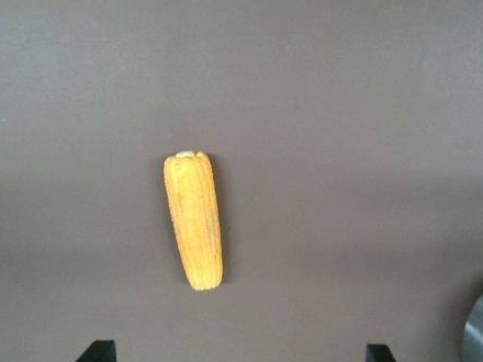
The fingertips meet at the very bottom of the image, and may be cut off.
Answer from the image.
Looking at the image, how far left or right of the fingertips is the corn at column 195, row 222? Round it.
From here, 7 cm left.
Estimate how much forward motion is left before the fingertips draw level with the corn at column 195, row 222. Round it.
Estimated 29 cm.
